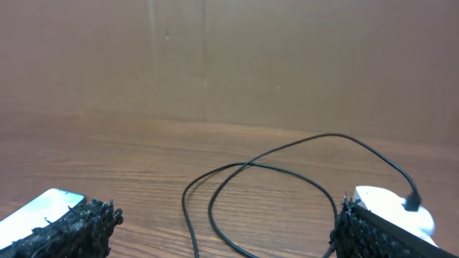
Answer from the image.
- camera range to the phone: 13 inches
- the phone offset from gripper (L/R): 10 inches to the left
